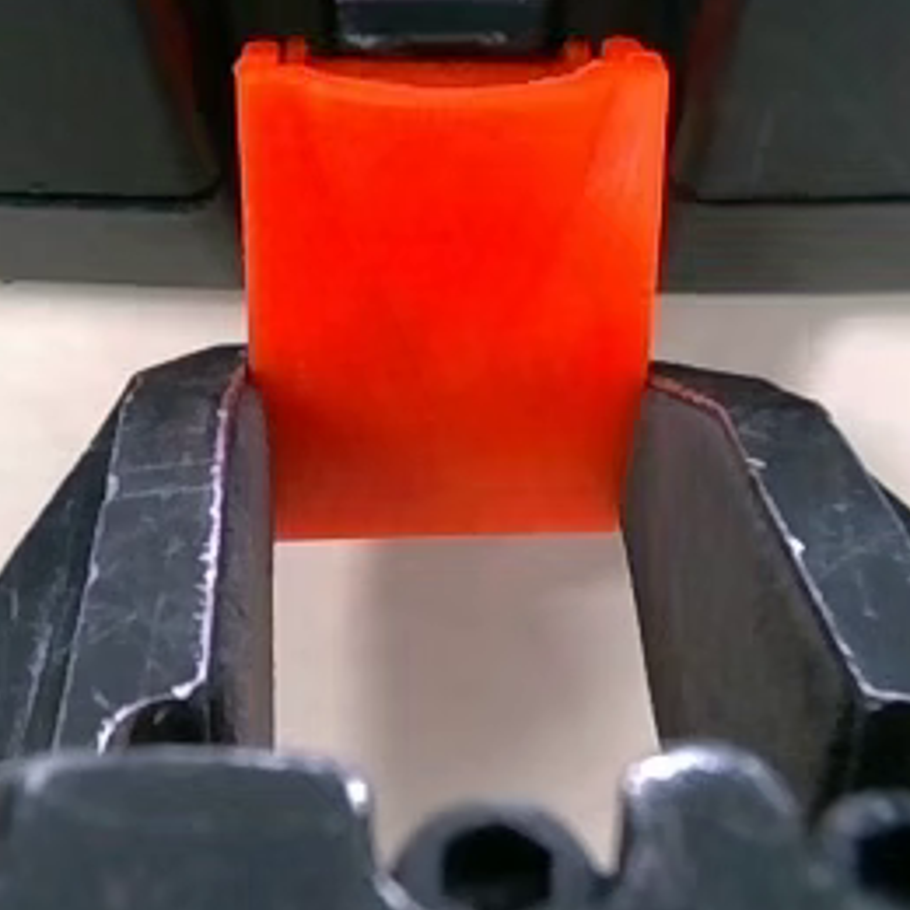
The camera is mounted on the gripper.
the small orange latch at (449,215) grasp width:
26 millimetres
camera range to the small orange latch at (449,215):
87 millimetres
